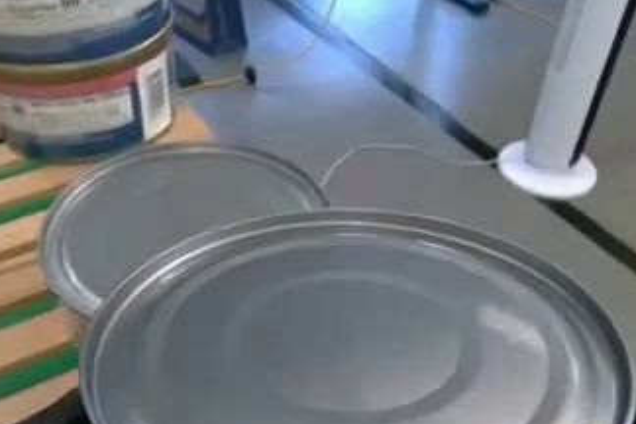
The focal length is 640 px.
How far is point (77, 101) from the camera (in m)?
0.240
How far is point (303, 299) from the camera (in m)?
0.106
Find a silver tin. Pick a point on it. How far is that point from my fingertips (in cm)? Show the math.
Where the fingertips would meet: pixel (351, 412), depth: about 10.9 cm
Silver tin: pixel (161, 193), depth: about 19.1 cm
Ahead = object depth - fingertip depth = 19.1 - 10.9 = 8.2 cm
Right of the fingertips: about -4.9 cm
Down from the fingertips: about -5.2 cm
Distance = sqrt(ahead^2 + right^2 + down^2) = sqrt(8.2^2 + (-4.9)^2 + (-5.2)^2) = 10.9 cm
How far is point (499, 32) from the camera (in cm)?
270.9
